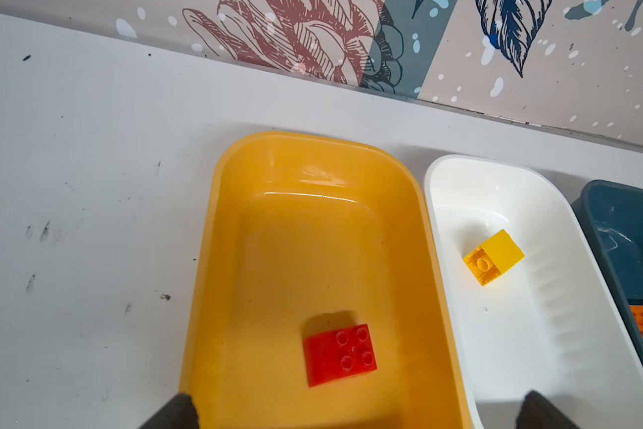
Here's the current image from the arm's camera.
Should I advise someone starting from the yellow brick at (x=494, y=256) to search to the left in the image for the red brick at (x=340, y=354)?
yes
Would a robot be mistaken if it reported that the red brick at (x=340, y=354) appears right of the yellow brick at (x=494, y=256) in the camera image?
yes
